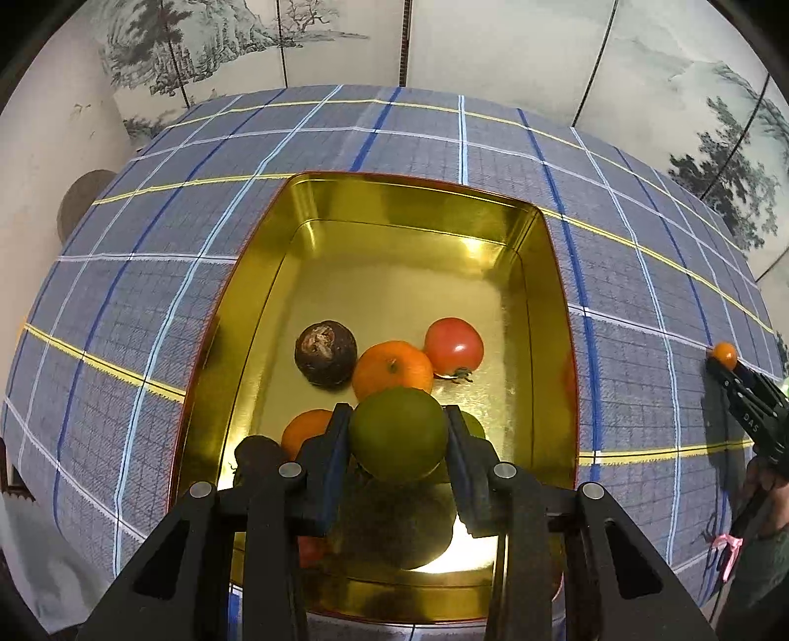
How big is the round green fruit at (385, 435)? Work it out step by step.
Physical span ~ 3.4 cm
Endpoints: (349, 435), (447, 435)
Apparent span = 447 - 349 = 98 px
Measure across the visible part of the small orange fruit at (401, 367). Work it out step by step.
Physical span ~ 3.9 cm
Endpoints: (353, 374), (431, 364)
Apparent span = sqrt((431 - 353)**2 + (374 - 364)**2) = 79 px
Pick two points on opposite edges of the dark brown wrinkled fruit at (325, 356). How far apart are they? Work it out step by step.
Physical span ~ 3.6 cm
Endpoints: (325, 320), (325, 387)
Apparent span = 387 - 320 = 67 px
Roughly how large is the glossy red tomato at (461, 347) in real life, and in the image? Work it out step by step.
Physical span ~ 3.1 cm
Endpoints: (425, 345), (483, 349)
Apparent span = sqrt((483 - 425)**2 + (349 - 345)**2) = 58 px
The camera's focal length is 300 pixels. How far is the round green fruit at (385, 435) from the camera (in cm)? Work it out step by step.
Depth = focal length * physical span / apparent span = 300 * 3.4 / 98 = 10.4 cm
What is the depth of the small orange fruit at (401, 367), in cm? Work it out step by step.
Depth = focal length * physical span / apparent span = 300 * 3.9 / 79 = 14.8 cm
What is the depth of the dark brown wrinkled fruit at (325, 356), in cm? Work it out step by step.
Depth = focal length * physical span / apparent span = 300 * 3.6 / 67 = 16.1 cm
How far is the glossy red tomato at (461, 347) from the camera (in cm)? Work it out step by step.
Depth = focal length * physical span / apparent span = 300 * 3.1 / 58 = 16.0 cm
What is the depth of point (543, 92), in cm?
54.3
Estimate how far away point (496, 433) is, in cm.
16.0
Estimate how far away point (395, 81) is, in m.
0.612
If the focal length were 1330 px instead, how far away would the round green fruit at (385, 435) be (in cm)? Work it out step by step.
Depth = focal length * physical span / apparent span = 1330 * 3.4 / 98 = 46.1 cm
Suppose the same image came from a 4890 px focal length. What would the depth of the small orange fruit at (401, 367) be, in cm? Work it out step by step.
Depth = focal length * physical span / apparent span = 4890 * 3.9 / 79 = 241.4 cm
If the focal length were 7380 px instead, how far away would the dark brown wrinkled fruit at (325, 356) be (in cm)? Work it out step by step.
Depth = focal length * physical span / apparent span = 7380 * 3.6 / 67 = 396.5 cm
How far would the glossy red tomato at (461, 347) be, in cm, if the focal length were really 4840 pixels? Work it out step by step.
Depth = focal length * physical span / apparent span = 4840 * 3.1 / 58 = 258.7 cm
